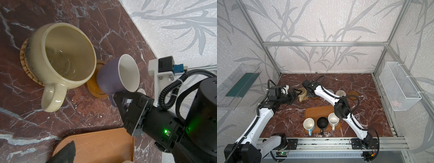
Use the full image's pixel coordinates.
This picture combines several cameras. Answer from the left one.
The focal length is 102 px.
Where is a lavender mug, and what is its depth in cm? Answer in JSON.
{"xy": [112, 76], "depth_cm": 22.9}
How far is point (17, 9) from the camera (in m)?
0.180
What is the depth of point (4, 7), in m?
0.169
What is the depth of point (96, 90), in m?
0.294
